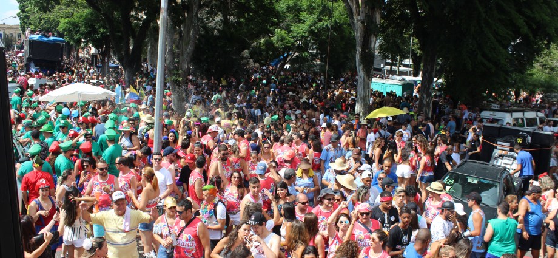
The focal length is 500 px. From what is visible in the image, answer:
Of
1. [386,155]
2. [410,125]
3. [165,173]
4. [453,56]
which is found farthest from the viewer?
[453,56]

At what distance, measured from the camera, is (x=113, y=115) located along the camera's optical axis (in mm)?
12148

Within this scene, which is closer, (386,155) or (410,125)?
(386,155)

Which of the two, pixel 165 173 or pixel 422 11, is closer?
pixel 165 173

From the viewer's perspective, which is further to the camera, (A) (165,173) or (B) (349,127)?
(B) (349,127)

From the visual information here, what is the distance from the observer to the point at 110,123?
413 inches

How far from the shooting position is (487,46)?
19047 mm

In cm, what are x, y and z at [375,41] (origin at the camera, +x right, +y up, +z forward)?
(379, 342, 1958)

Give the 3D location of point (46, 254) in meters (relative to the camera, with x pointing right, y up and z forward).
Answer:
(-2.34, -1.26, 5.02)

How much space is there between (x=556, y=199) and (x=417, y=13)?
1513cm

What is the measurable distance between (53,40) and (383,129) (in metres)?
33.5

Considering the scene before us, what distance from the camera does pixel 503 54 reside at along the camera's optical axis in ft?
63.6

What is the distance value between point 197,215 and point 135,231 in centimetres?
109

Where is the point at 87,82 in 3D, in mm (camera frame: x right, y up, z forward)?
(-10640, 2555, 27688)

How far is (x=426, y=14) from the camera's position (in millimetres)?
21078

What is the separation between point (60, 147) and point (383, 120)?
40.2 feet

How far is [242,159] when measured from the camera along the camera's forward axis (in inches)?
355

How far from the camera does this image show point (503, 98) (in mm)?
23984

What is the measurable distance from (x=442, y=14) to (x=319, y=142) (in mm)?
12657

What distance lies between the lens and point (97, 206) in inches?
281

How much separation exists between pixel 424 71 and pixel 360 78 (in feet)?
14.4

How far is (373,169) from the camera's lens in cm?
1001

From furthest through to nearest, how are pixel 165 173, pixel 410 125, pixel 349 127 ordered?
1. pixel 410 125
2. pixel 349 127
3. pixel 165 173
